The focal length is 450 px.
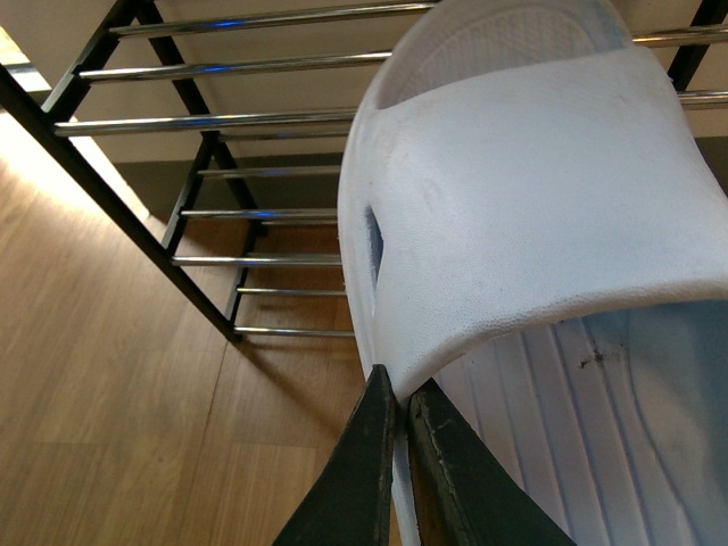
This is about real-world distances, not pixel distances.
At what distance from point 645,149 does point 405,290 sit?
2.09 inches

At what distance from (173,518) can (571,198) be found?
0.564m

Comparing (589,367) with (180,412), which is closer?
(589,367)

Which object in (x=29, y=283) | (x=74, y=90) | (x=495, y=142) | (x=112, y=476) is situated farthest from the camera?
(x=29, y=283)

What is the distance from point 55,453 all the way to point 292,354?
0.313 m

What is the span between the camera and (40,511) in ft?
1.703

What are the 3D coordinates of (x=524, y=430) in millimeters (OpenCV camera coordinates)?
(48, 45, 133)

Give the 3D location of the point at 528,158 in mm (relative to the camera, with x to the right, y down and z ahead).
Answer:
(32, -23, 88)

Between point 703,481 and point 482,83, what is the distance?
4.59 inches

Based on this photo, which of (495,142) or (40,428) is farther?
(40,428)

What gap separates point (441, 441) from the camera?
0.237 feet

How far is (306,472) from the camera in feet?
1.683

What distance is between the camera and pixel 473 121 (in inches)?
3.85

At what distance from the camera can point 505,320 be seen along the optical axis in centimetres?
7.3

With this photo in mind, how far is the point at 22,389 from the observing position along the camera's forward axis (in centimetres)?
60.1

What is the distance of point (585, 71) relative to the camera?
3.95 inches

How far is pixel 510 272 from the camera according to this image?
76 millimetres
